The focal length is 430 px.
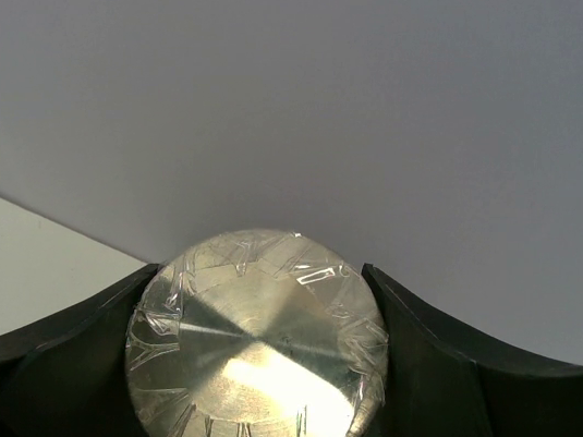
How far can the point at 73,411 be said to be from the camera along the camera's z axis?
0.084 m

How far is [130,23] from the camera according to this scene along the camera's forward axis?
21.0cm

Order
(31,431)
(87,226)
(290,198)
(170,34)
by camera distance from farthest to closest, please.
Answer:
(87,226) → (290,198) → (170,34) → (31,431)

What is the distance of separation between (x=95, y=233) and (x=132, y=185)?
99 mm

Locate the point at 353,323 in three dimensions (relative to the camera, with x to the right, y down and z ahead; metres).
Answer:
(0.016, 0.027, 0.108)

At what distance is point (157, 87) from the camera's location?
230mm

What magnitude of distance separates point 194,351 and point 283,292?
0.026 metres

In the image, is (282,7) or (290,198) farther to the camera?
(290,198)

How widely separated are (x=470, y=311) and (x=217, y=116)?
6.96 inches

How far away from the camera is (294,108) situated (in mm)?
203

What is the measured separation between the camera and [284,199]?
0.808ft

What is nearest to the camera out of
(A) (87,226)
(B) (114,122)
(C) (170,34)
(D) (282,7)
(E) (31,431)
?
(E) (31,431)

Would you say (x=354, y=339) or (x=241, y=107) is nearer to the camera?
(x=354, y=339)

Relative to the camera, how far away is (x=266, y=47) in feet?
0.617

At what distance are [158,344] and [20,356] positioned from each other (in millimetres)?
36

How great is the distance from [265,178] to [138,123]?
0.280 feet

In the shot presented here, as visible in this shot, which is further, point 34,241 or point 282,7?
point 34,241

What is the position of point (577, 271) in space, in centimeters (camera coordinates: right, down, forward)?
(13.1, 2.5, 19.7)

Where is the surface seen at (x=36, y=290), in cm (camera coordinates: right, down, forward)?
(-20.5, 5.8, 33.4)

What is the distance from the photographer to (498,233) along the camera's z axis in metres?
0.201

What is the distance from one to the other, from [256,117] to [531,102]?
0.120 metres

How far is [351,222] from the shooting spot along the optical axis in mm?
236

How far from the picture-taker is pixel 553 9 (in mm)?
138
